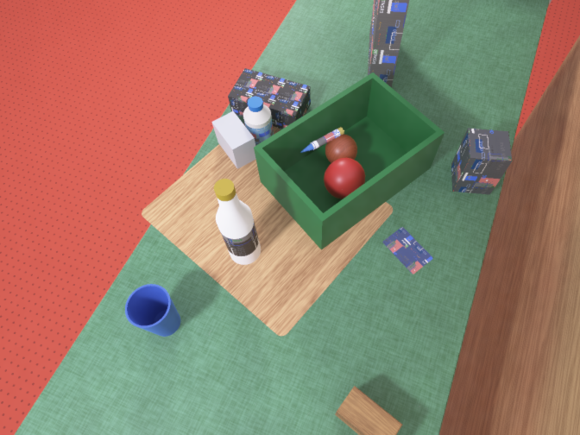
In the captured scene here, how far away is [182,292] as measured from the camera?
84.5cm

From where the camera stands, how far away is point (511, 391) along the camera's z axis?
83.4 cm

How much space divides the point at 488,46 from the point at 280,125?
0.573m

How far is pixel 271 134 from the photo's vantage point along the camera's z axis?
3.171 feet

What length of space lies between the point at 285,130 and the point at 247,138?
3.84 inches

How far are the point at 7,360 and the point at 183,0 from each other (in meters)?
1.758

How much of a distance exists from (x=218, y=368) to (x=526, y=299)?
64.6 cm

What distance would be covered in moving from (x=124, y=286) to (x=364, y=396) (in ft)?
1.563

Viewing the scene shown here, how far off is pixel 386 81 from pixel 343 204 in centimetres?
39.1

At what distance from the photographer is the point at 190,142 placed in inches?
72.87

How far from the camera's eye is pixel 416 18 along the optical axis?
1.163m

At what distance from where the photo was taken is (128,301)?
73.4 centimetres

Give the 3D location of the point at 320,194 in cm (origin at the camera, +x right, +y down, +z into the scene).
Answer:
(6.3, -4.7, 92.4)

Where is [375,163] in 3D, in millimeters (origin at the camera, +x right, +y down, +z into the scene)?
(183, -115, 953)

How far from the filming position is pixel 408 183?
92.2 cm

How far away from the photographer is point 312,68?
109.5 centimetres

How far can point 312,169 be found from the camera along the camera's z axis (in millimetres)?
954

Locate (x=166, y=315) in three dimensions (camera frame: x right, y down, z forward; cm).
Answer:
(-19.4, 15.3, 72.0)
